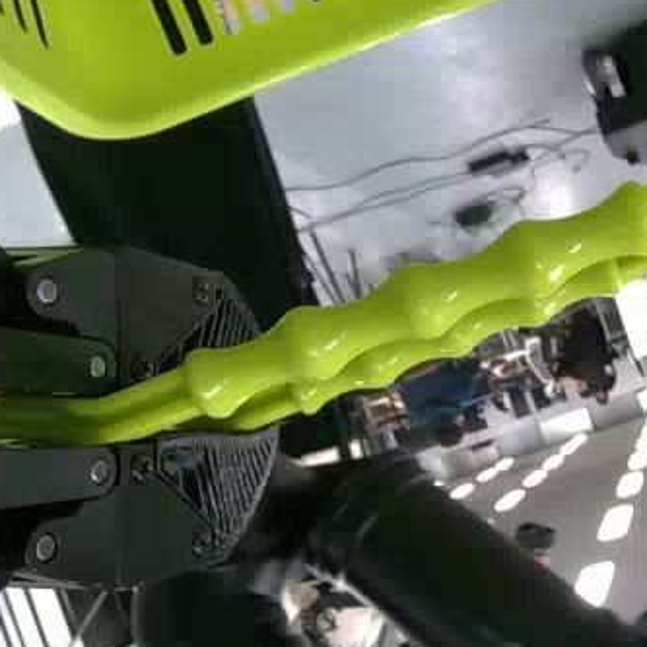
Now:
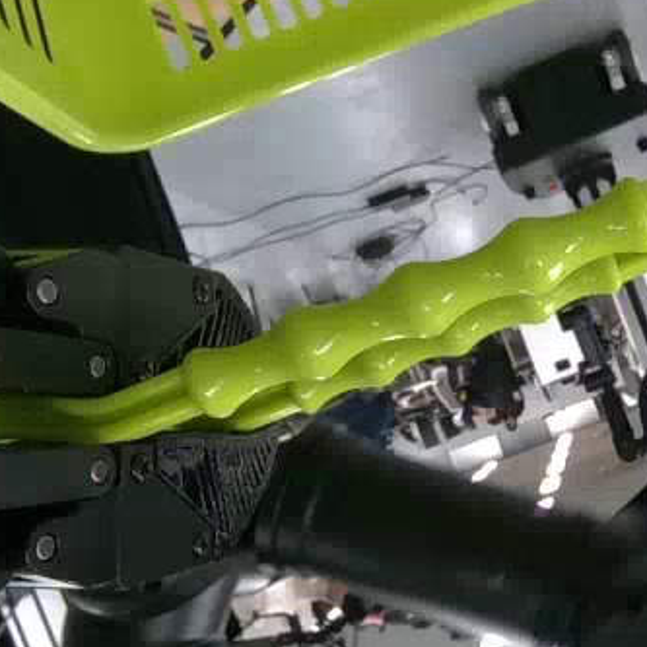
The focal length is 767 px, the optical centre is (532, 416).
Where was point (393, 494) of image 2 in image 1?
moved
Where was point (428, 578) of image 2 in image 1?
moved
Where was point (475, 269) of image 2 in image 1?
moved
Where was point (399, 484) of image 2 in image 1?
moved
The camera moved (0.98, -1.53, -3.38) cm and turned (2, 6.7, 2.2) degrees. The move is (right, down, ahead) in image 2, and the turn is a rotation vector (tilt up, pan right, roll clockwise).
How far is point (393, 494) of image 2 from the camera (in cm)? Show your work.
Same point in image 1: it moved, so can't triangulate
Estimated depth ≈ 33.5 cm
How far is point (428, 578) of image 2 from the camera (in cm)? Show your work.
Same point in image 1: it moved, so can't triangulate
Estimated depth ≈ 33.0 cm
